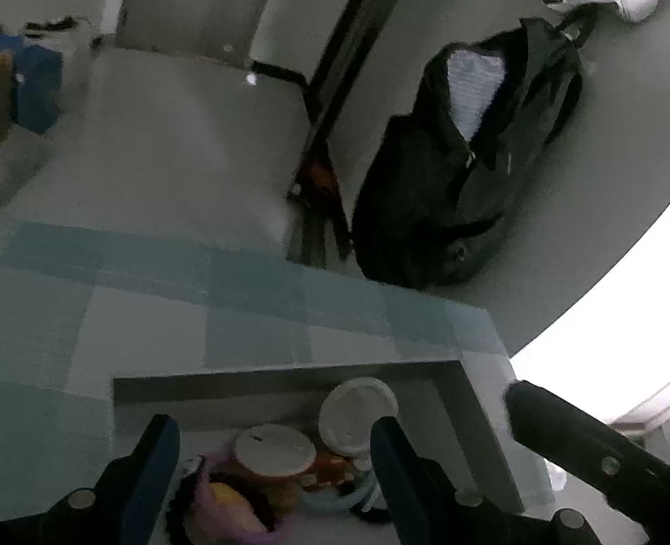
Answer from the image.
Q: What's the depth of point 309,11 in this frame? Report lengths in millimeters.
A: 1891mm
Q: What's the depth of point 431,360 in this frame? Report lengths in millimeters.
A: 195mm
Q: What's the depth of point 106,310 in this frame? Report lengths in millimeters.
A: 194mm
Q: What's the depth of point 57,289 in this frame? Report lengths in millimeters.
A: 185mm
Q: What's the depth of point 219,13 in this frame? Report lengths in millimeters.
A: 1812mm
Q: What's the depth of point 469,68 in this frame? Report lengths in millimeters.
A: 384mm
